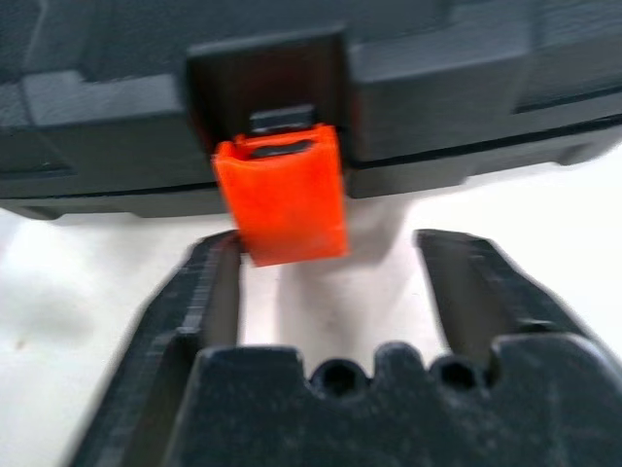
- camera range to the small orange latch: 9 centimeters.
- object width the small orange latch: 3 centimeters.
